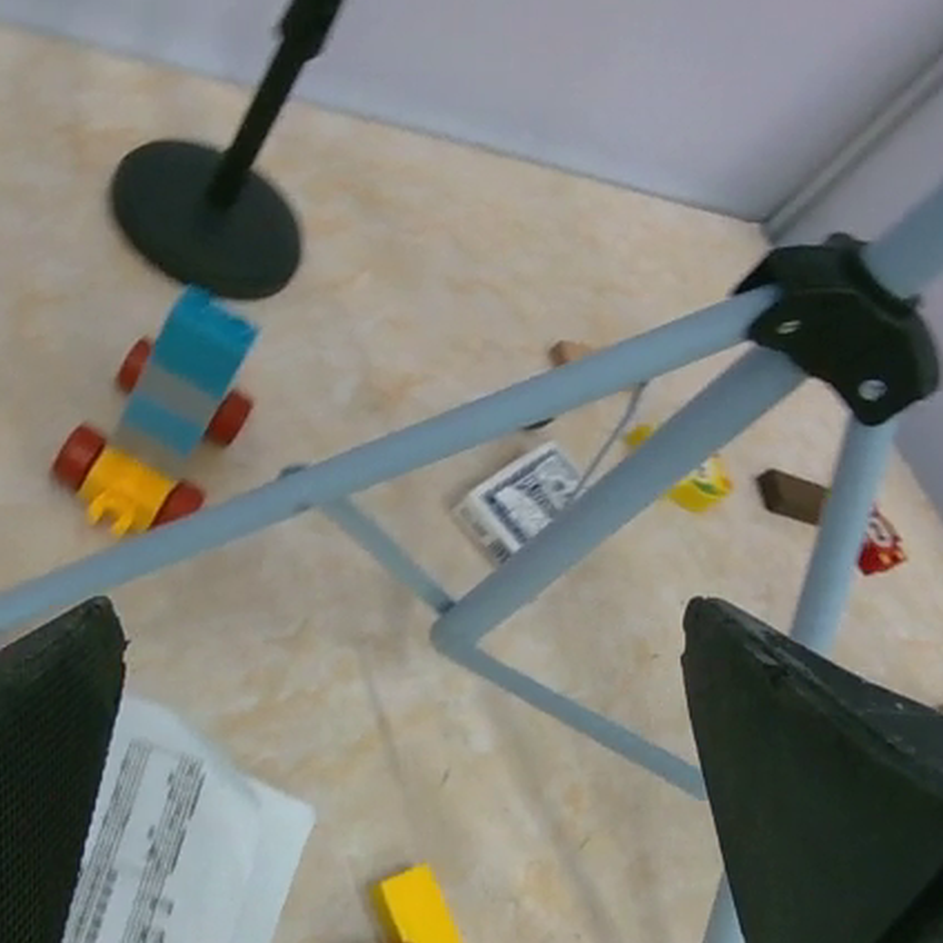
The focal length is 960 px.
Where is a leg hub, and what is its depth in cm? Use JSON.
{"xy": [841, 334], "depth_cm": 26.2}
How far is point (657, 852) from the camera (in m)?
0.470
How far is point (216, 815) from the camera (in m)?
0.362
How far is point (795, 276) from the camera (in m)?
0.257
